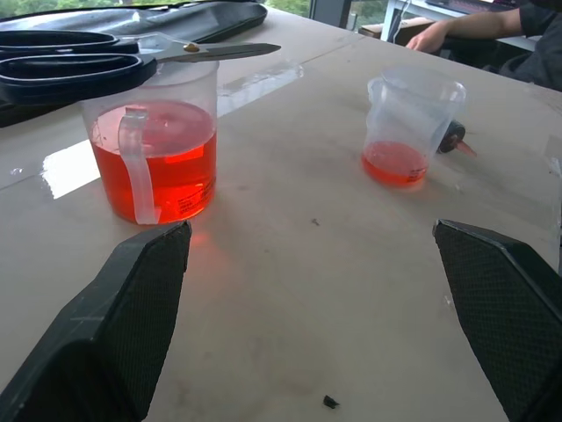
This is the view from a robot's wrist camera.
> Suppose a depth-based mist overlay is applied to the picture. Which of the red liquid or the scissors would be hidden more by the mist?
The red liquid
> Reading the picture as a north-up map, is the red liquid further north than the scissors?
No
> Suppose the wrist-camera picture is spun 180 degrees. Of the red liquid or the scissors, which ends up closer to the image's bottom?
The scissors
> If you stuck a marker halfway between the scissors and the red liquid, which side of the marker would the red liquid be on, left or right?
Right
> Suppose the lens is sharp at the distance of the red liquid. Is the scissors blurry from being behind the focus or in front of the focus?
In front of the focus
> If the picture were gradually cropped from its right side, which of the scissors or the red liquid would survive longer?
The scissors
